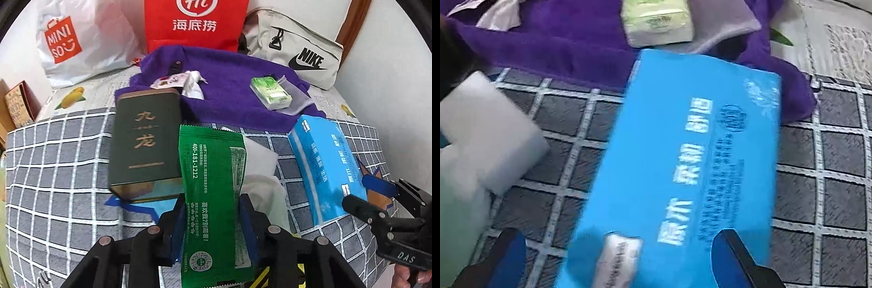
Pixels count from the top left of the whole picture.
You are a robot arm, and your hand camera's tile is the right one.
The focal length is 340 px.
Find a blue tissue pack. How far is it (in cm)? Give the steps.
Location: (678, 179)
Edges: (595, 173), (772, 221)
Apparent size = sqrt((772 - 595)^2 + (221 - 173)^2) = 183 px
True size ≈ 8.5 cm
Distance from the camera = focal length * true size / apparent size = 340 * 8.5 / 183 = 15.8 cm
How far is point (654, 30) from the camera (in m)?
0.260
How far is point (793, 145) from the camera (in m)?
0.216
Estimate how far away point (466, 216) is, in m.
0.174
